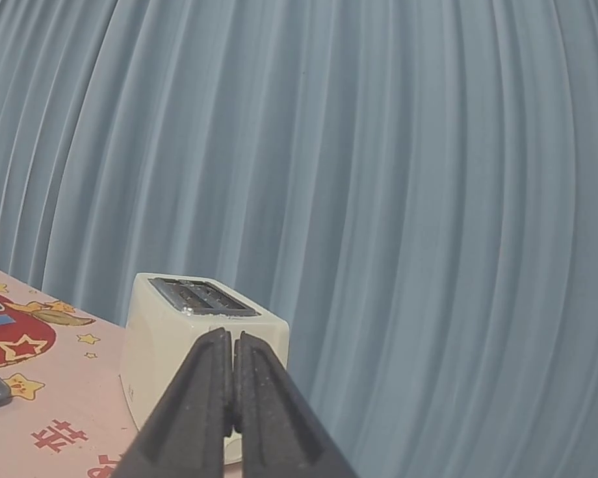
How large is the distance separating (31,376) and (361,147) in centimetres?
98.0

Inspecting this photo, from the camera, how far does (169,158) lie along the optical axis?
110.9 centimetres

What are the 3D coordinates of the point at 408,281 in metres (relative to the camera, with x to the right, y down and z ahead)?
(0.321, 0.130, 1.007)

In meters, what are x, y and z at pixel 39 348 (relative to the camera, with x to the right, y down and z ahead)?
(-0.379, 0.187, 0.420)

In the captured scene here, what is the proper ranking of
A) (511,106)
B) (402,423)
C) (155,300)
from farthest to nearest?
(402,423) > (511,106) > (155,300)

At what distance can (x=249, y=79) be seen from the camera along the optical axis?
42.38 inches

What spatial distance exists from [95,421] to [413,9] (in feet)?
4.361

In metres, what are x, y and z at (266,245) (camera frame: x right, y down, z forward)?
(-0.102, 0.023, 1.070)

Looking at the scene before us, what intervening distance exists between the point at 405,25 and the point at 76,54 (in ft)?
4.713

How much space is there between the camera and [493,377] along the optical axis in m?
0.961

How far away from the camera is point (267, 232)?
1.069 m

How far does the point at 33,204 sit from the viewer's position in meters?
1.201

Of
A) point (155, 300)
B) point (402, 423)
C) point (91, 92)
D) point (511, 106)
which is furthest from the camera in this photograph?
point (91, 92)

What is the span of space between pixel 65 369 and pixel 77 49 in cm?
151.0

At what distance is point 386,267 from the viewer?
1019mm

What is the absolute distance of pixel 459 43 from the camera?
3.113 feet

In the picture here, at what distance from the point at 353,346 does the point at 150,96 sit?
1167mm

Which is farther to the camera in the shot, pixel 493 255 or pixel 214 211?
pixel 214 211

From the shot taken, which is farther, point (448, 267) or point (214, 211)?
point (214, 211)

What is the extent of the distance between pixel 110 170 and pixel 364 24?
108.1 centimetres

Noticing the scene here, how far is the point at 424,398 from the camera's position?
1002 millimetres

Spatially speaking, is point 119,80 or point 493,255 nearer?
point 493,255

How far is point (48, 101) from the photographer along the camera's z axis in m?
1.192
